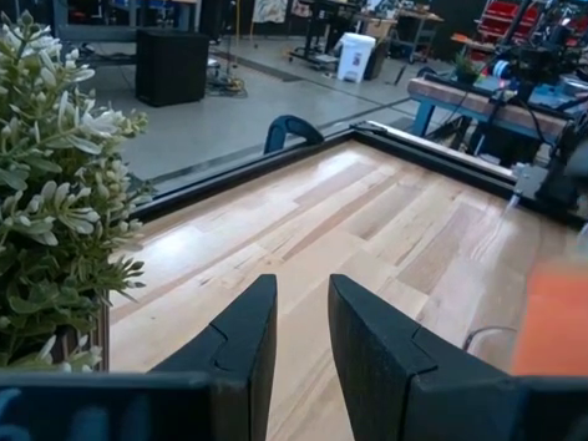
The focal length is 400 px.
Does the gap between the lens and the spot at <193, 354> exceed 100 millimetres? No.
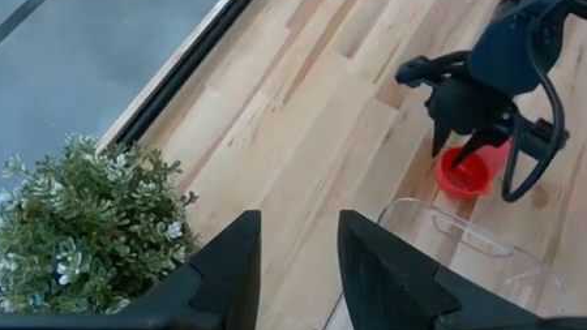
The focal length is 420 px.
Does the gap between the lens and the spot at <255, 248> exceed 200 millimetres? No.
